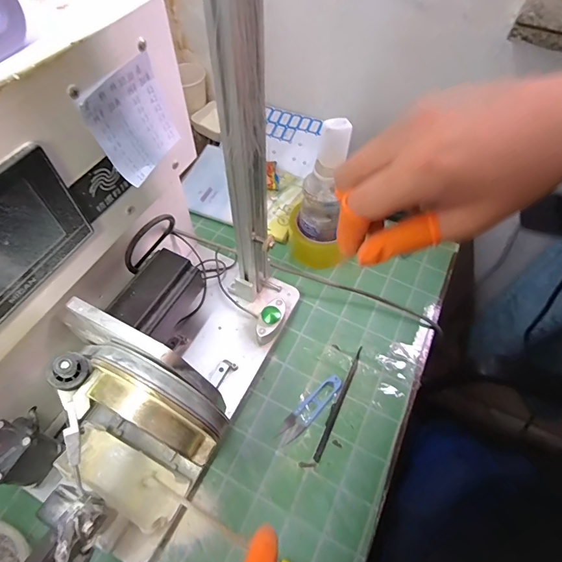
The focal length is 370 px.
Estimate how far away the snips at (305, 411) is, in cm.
44.6
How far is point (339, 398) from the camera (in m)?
0.452
